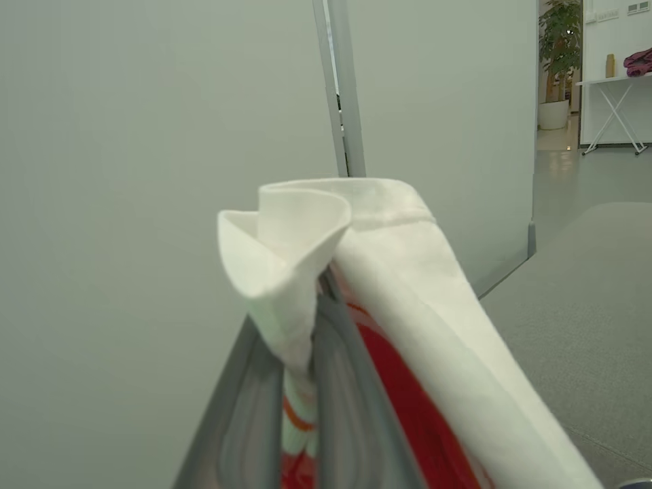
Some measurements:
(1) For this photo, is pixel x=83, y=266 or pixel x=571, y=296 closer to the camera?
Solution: pixel x=83, y=266
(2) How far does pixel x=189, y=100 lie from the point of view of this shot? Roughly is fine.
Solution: 53 centimetres
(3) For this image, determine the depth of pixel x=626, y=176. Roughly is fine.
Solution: 250 centimetres
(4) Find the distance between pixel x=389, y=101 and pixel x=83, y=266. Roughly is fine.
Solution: 73 centimetres
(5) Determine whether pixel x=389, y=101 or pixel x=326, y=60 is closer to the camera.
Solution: pixel x=326, y=60
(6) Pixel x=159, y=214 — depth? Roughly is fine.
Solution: 54 centimetres
